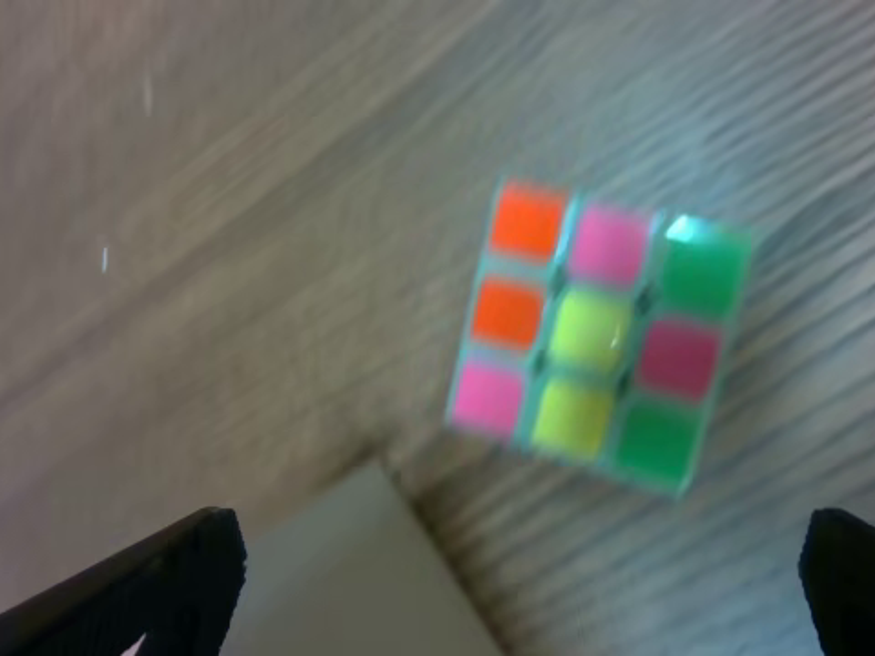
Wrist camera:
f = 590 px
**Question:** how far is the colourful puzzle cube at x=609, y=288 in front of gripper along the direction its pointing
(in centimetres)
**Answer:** around 4.5 cm

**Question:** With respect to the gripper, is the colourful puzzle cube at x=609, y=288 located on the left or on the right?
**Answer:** right

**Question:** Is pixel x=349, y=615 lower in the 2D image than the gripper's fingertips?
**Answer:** yes

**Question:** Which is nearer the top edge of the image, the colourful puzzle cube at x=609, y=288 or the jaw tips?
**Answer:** the colourful puzzle cube at x=609, y=288

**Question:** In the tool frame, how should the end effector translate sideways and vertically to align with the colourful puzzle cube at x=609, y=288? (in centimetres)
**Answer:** right 2.0 cm and up 2.6 cm

